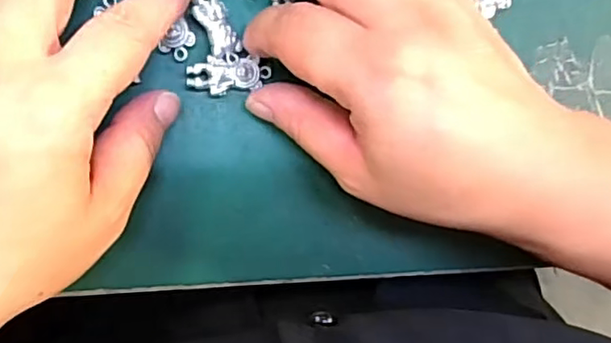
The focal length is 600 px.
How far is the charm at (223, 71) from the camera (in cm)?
23.6
